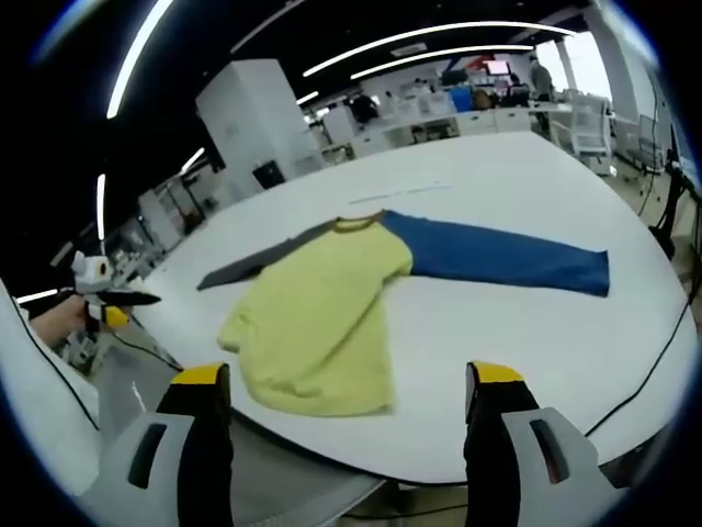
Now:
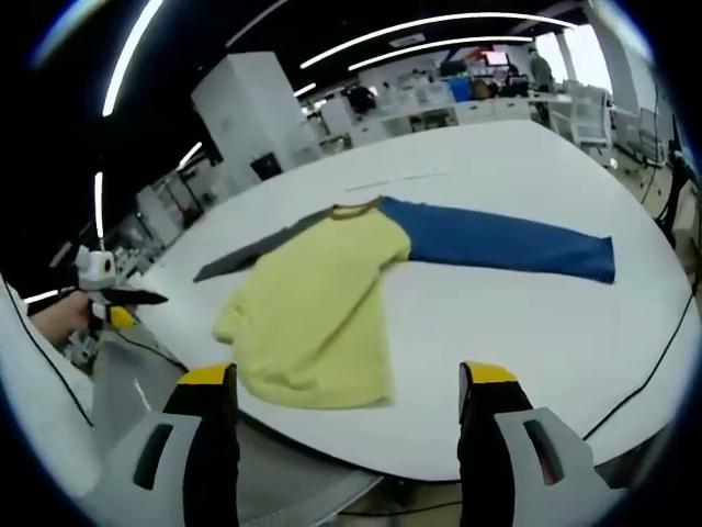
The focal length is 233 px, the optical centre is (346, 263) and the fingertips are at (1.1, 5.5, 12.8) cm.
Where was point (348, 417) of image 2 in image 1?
[352, 424]
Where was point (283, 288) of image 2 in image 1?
[288, 299]
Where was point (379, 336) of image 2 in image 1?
[382, 349]
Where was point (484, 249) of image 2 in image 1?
[483, 264]
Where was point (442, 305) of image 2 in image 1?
[442, 319]
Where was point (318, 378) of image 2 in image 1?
[323, 387]
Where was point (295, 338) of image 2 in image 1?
[301, 348]
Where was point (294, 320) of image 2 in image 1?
[299, 330]
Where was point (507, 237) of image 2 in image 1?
[505, 252]
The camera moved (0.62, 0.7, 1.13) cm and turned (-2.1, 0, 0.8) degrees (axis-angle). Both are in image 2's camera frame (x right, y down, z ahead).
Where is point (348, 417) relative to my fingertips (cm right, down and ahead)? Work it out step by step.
Match in image 1: (352, 424)
Lens distortion: too large to triangulate
Depth by eye ≈ 18.1 cm
Right of the camera ≈ 0.2 cm
Down from the camera ≈ 14.2 cm
Offset = (right, down, depth) - fingertips = (0.2, 14.2, 18.1) - (1.1, 5.5, 12.8) = (-0.9, 8.7, 5.3) cm
If I closed now, would that point be between the fingertips? no
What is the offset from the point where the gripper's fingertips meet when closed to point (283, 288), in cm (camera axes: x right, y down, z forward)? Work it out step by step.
Match in image 1: (288, 299)
Lens distortion: small
Corrected for the turn = (288, 299) rotated by (2.1, 0, -0.8) degrees = (289, 291)
Disparity in x = 289 - 283 = 6 px, too small to triangulate
Depth by eye ≈ 37.0 cm
Right of the camera ≈ -10.3 cm
Down from the camera ≈ 4.0 cm
Offset = (right, down, depth) - fingertips = (-10.3, 4.0, 37.0) - (1.1, 5.5, 12.8) = (-11.4, -1.5, 24.2) cm
If I closed now, would that point be between the fingertips? no
